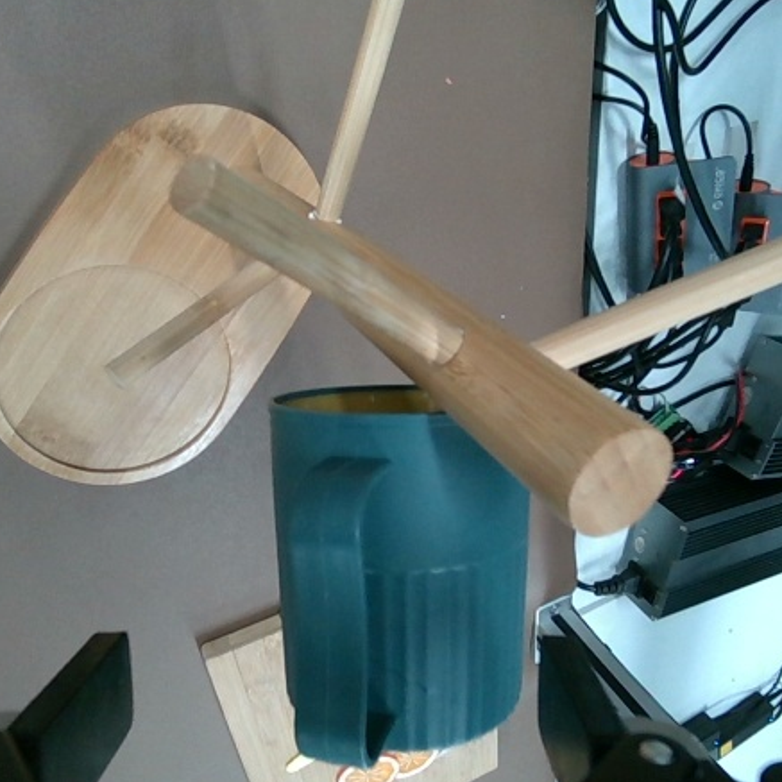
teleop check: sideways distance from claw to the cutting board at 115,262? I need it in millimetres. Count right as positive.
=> -120
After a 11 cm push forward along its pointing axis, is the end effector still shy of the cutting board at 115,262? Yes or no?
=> yes
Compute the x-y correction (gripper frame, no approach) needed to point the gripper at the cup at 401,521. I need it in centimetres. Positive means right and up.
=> (1.6, 3.4)
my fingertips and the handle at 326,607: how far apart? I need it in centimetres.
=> 1.6
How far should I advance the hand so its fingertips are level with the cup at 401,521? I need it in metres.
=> 0.012
